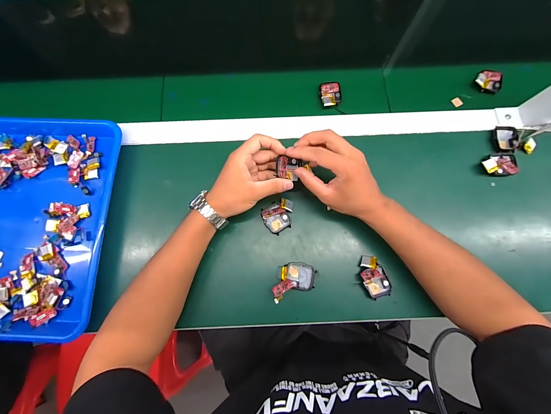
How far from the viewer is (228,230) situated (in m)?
0.385

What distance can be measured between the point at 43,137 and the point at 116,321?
0.341 metres

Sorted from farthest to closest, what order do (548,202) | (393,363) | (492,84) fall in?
1. (492,84)
2. (548,202)
3. (393,363)

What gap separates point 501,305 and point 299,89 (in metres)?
0.428

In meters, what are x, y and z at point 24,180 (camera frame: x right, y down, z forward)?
(-0.403, -0.042, 0.390)

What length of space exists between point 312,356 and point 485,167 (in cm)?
41.3

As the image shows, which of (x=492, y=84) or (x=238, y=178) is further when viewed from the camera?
(x=492, y=84)

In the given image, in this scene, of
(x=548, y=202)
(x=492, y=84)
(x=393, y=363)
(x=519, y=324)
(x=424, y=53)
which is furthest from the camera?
(x=424, y=53)

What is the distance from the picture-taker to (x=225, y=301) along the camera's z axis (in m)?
0.365

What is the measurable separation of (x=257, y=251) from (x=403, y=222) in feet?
0.696

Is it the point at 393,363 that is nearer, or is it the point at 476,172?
the point at 393,363

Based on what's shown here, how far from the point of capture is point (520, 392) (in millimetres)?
228

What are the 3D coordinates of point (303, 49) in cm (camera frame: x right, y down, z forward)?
(11.9, -66.6, 102.6)

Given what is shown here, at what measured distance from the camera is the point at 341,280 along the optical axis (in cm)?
37.4

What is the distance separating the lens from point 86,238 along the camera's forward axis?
382 millimetres

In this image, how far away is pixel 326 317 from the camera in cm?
36.2

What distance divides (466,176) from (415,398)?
1.089 ft

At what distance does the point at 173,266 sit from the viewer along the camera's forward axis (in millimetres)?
311

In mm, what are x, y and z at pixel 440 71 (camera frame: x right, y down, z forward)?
(305, -248, 447)

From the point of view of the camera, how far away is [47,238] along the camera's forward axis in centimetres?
37.6

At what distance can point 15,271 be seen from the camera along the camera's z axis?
14.25 inches

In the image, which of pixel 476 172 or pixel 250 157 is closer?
pixel 250 157

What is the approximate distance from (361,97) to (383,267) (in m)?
0.297
